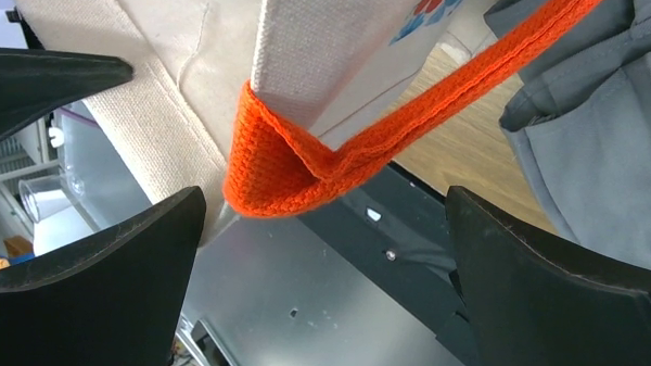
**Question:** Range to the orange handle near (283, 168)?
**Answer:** around 0.100 m

